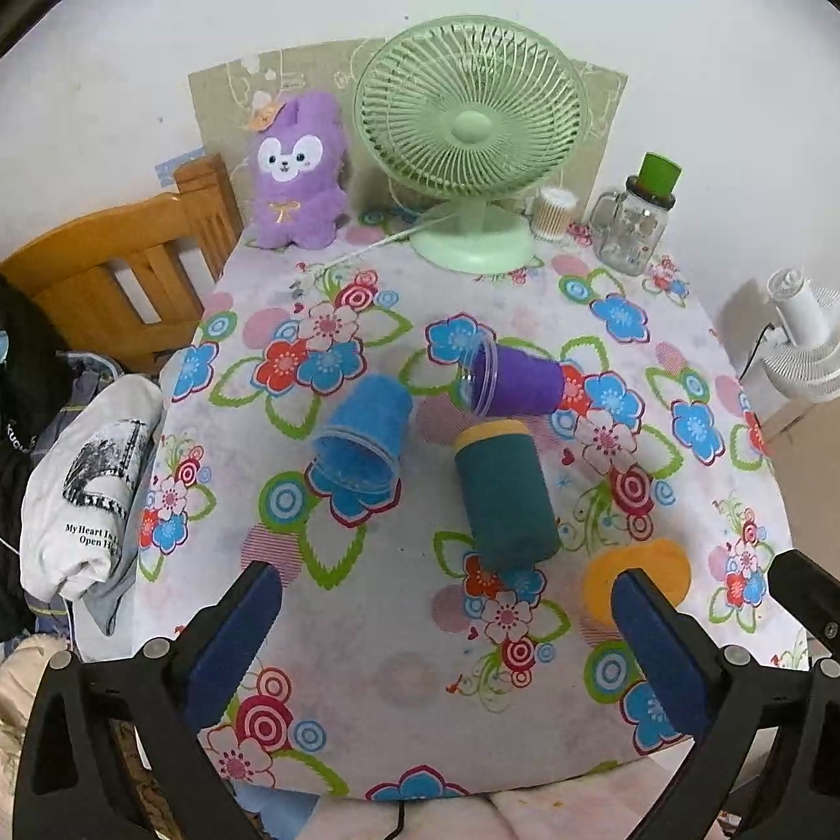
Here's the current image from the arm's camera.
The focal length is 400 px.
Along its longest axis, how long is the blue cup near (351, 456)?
approx. 10.1 centimetres
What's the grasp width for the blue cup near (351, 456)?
approx. 6.2 centimetres
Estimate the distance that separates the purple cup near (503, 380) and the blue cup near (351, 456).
approx. 14.4 centimetres
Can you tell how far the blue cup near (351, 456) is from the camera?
approx. 33.8 centimetres
